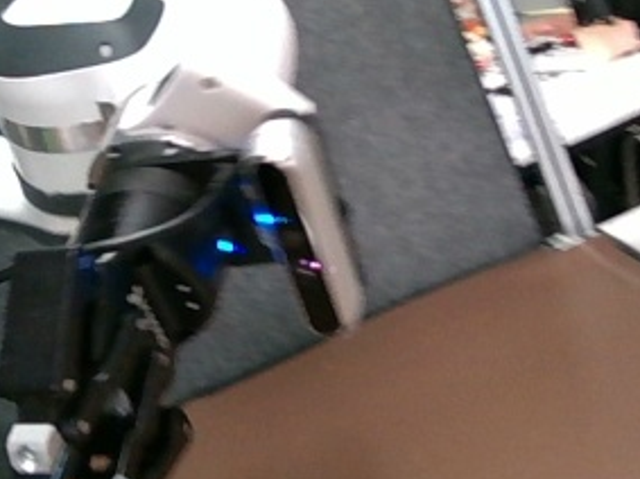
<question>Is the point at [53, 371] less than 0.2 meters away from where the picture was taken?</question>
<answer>no</answer>
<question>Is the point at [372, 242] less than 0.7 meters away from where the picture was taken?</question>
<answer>no</answer>
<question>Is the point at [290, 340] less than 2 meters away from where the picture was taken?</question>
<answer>yes</answer>
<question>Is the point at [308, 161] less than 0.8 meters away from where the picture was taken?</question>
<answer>yes</answer>
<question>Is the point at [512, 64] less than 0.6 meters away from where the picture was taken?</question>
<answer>no</answer>
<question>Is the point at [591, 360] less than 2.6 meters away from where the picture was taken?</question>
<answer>yes</answer>
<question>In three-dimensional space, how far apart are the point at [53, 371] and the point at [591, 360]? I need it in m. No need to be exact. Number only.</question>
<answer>0.80</answer>
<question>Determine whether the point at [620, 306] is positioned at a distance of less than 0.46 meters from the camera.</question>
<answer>no</answer>
